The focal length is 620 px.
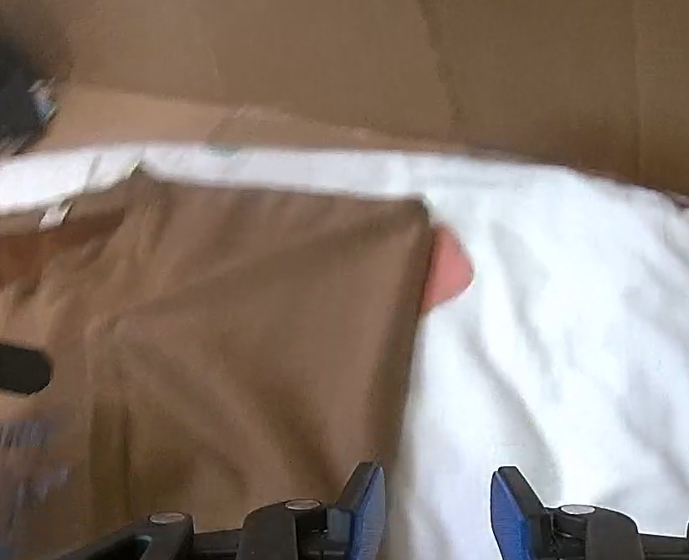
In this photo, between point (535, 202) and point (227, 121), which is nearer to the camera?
point (535, 202)

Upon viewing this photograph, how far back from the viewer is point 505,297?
0.294 meters

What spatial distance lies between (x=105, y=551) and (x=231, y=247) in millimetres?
299

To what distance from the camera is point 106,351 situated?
0.340 m

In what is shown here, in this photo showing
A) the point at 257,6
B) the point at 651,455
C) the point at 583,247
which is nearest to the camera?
the point at 651,455

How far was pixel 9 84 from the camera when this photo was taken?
67.0 centimetres

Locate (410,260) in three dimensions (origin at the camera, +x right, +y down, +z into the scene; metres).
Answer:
(0.034, -0.010, 0.322)

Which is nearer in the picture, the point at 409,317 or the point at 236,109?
the point at 409,317

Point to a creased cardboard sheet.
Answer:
[456, 16]

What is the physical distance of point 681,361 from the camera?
0.239 metres

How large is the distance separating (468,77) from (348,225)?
116 mm

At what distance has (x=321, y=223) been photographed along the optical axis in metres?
0.360

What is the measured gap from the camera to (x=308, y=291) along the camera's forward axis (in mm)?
327

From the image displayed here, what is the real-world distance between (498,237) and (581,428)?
0.387 ft

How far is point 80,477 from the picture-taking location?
287 mm

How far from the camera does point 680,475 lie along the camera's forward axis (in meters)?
0.210

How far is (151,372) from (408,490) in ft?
0.507

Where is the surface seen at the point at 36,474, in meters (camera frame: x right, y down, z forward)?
(-0.171, 0.100, 0.295)

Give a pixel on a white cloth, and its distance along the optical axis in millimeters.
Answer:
(624,334), 257 millimeters
